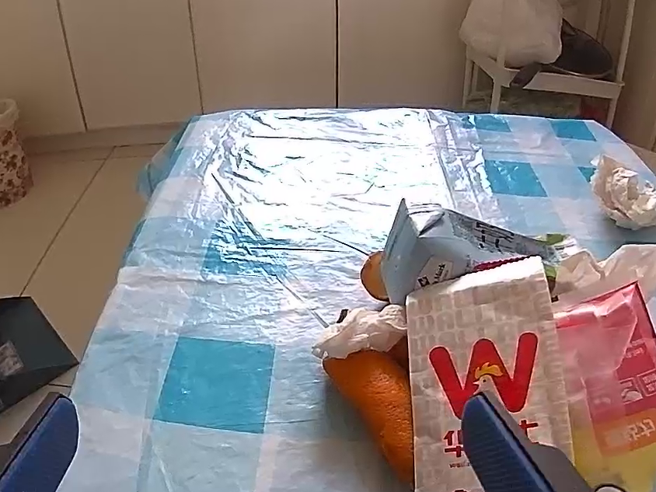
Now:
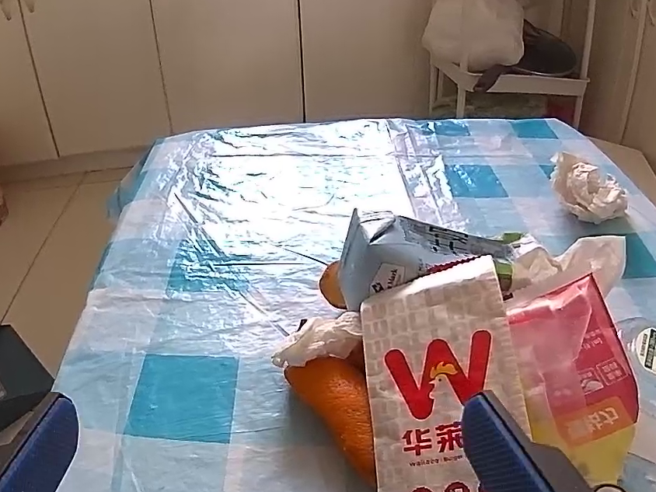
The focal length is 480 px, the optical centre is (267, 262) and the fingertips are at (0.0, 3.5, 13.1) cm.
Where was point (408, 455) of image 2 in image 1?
[449, 455]
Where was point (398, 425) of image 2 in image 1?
[440, 425]
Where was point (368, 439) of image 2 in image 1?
[407, 437]
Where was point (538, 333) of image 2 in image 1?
[582, 339]
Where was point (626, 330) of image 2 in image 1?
out of view
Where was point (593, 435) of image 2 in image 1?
[629, 446]
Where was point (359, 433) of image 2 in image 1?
[399, 430]
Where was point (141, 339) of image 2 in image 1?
[174, 320]
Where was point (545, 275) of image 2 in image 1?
[588, 280]
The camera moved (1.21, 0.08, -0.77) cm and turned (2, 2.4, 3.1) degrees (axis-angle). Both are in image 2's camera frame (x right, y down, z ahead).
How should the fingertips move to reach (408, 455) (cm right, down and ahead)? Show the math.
In image 1: (449, 455)
Lens distortion: too large to triangulate
Estimated depth ≈ 18.0 cm
Right of the camera ≈ 5.8 cm
Down from the camera ≈ 7.9 cm
Offset = (right, down, depth) − fingertips = (5.8, 7.9, 18.0) − (0.0, 3.5, 13.1) = (5.8, 4.4, 4.9) cm
Would the fingertips close on that exact spot? no
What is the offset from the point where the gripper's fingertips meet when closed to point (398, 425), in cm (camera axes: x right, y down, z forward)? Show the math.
In image 1: (440, 425)
Lens distortion: too large to triangulate
Estimated depth ≈ 18.8 cm
Right of the camera ≈ 5.5 cm
Down from the camera ≈ 6.8 cm
Offset = (right, down, depth) − fingertips = (5.5, 6.8, 18.8) − (0.0, 3.5, 13.1) = (5.5, 3.3, 5.7) cm
Would the fingertips close on that exact spot? no
